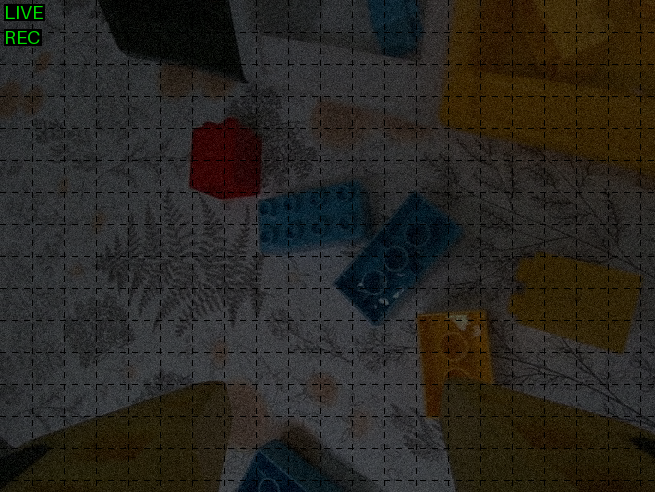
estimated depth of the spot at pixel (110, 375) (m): 0.288
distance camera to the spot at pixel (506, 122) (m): 0.176
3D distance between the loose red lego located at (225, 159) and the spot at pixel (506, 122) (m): 0.153
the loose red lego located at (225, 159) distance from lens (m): 0.237
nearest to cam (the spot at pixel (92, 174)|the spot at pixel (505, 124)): spot at pixel (505, 124)
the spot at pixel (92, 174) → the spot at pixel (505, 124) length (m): 0.312
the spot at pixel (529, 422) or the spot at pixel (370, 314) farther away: spot at pixel (370, 314)
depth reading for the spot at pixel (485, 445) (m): 0.069
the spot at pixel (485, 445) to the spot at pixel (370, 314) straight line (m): 0.133
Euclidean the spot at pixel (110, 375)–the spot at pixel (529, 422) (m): 0.299
